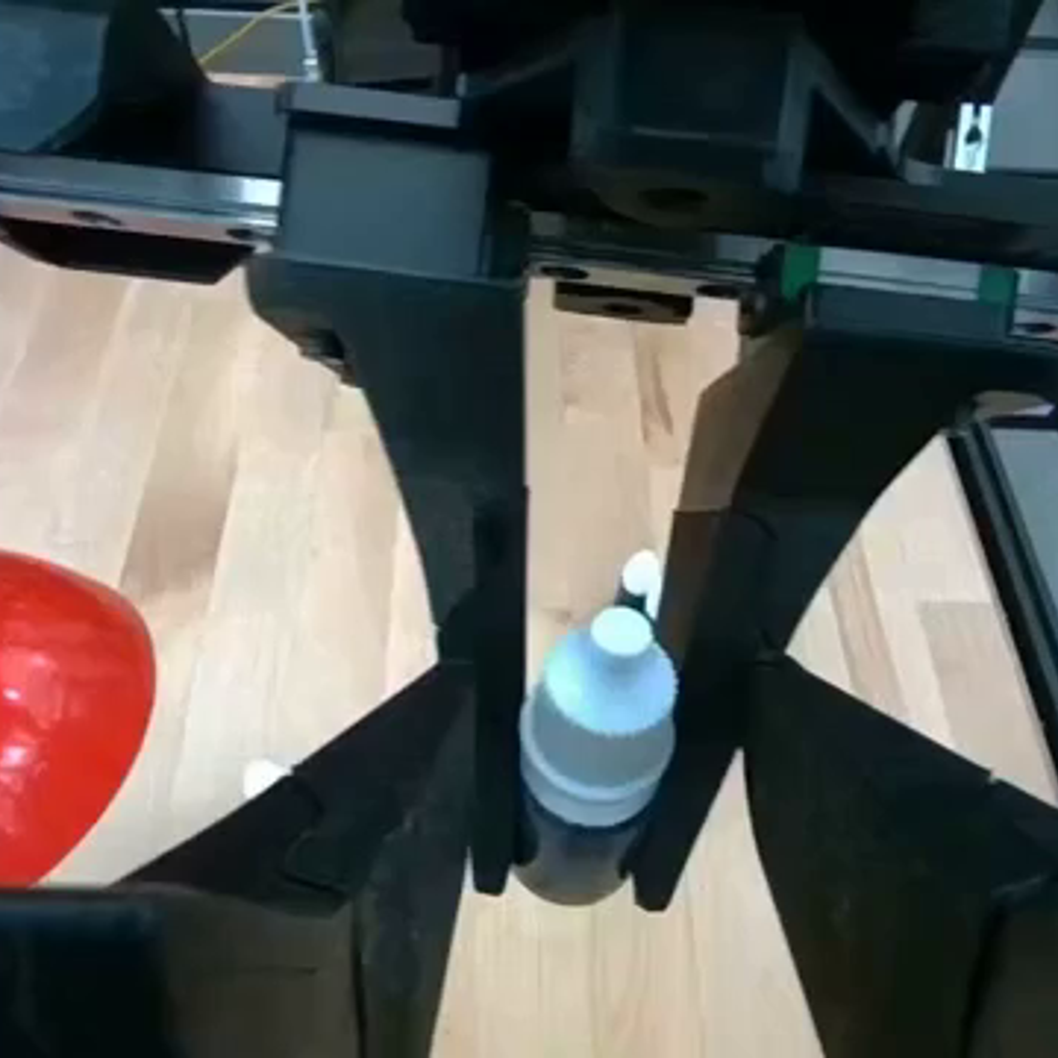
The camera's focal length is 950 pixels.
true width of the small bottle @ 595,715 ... 2 cm.
